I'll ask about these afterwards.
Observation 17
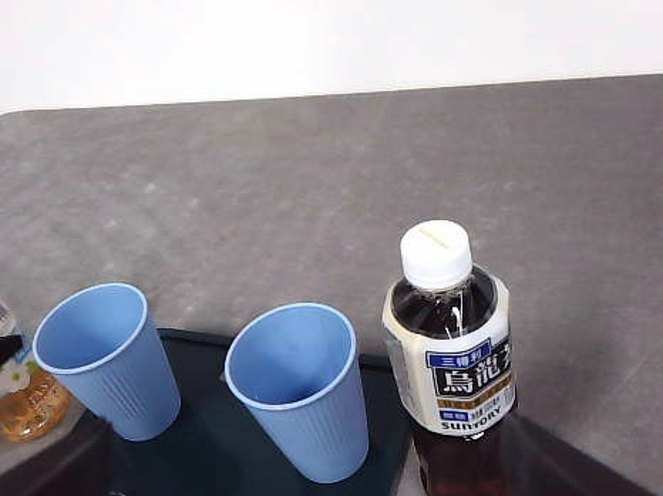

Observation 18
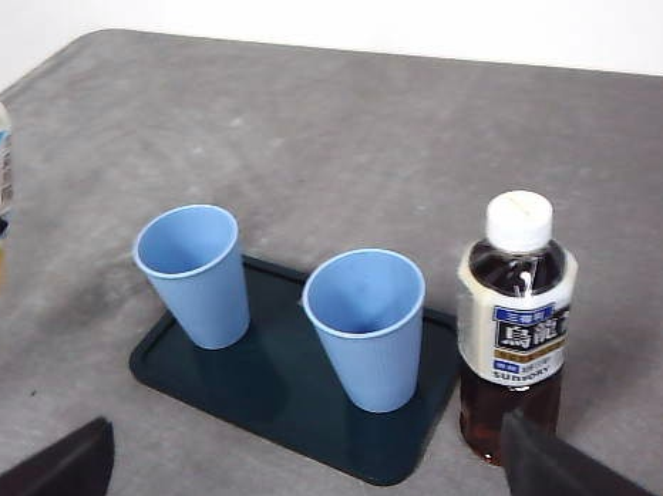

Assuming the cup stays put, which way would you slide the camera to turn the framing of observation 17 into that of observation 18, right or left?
left
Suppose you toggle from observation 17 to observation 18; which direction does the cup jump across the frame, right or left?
right
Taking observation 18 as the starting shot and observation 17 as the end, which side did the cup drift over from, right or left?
right
